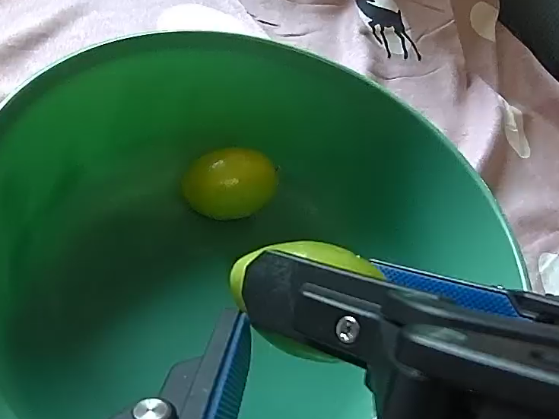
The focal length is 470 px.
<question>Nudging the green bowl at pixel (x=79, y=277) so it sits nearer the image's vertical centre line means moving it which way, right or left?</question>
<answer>right</answer>
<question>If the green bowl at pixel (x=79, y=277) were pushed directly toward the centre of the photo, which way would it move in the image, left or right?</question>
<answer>right</answer>
